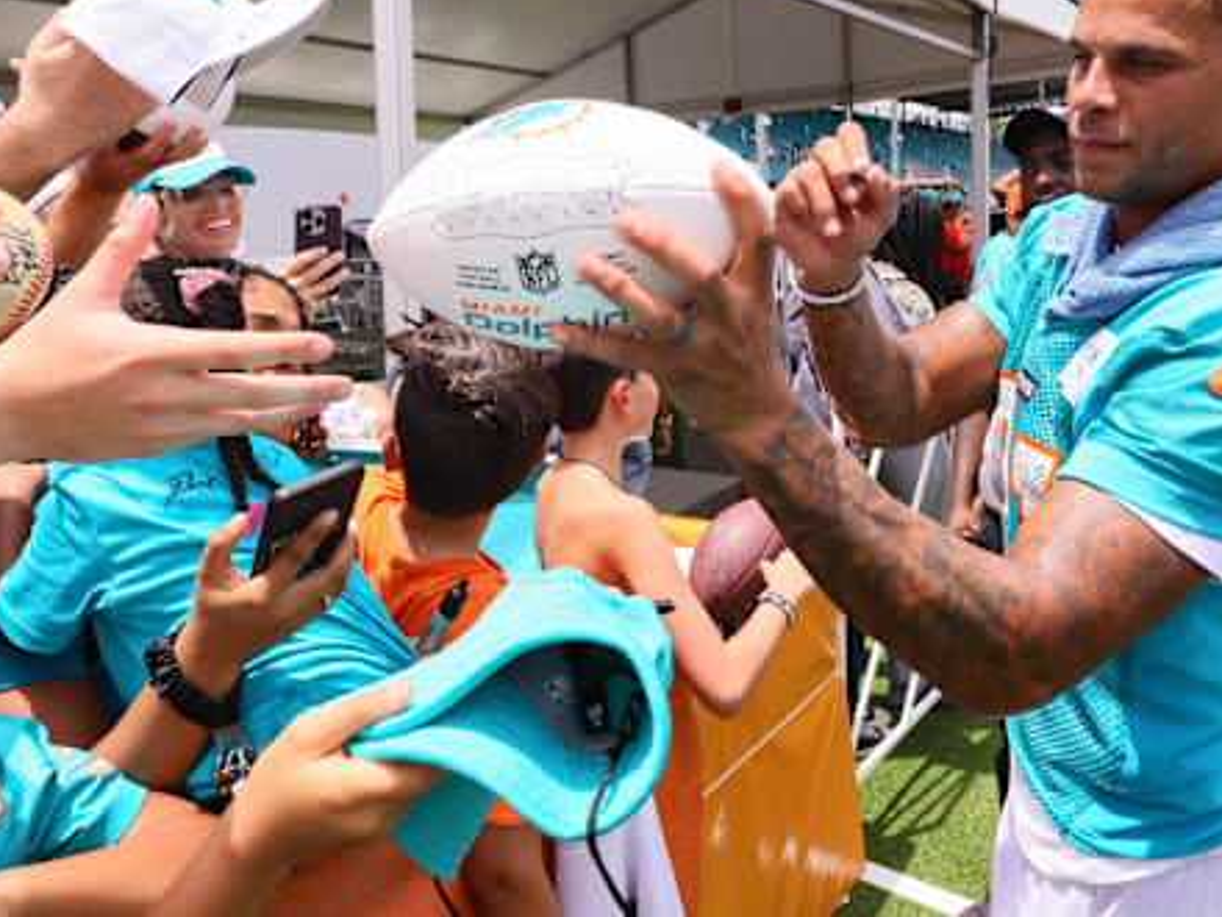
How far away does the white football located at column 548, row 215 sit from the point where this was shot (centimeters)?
74.1 centimeters

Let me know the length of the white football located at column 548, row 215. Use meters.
0.257 meters

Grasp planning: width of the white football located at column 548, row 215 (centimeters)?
14.8 centimeters

